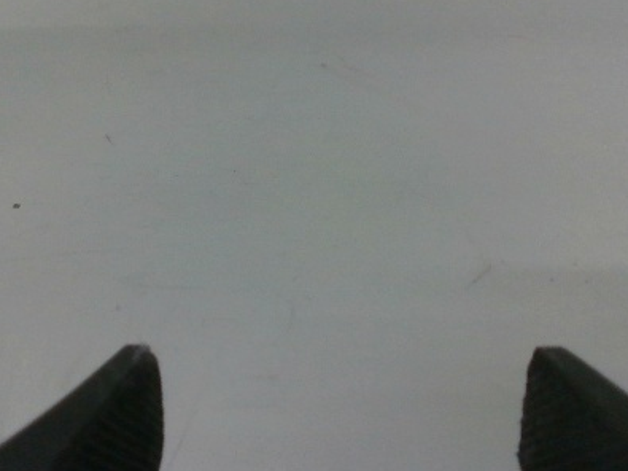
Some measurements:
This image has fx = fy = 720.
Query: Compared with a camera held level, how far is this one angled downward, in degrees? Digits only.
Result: 44
